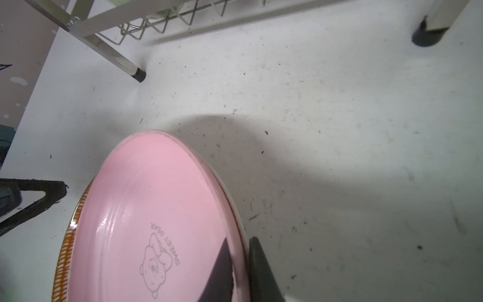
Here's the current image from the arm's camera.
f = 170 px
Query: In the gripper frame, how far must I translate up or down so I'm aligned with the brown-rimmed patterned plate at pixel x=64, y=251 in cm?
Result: Approximately 7.4 centimeters down.
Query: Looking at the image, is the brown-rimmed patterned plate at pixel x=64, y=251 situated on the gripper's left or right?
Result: The answer is left.
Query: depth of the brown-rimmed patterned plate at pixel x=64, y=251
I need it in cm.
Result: Depth: 16.8 centimeters.
